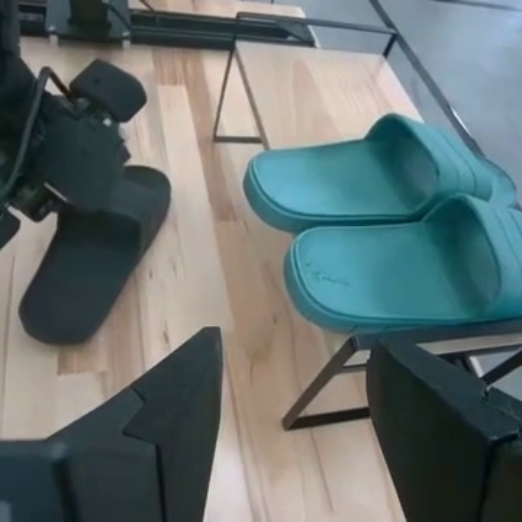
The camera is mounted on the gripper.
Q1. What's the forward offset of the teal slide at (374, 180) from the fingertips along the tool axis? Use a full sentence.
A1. Counting only the direction the gripper points, the teal slide at (374, 180) is ahead of the jaw tips by 31.7 cm.

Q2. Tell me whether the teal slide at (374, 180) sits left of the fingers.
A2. No

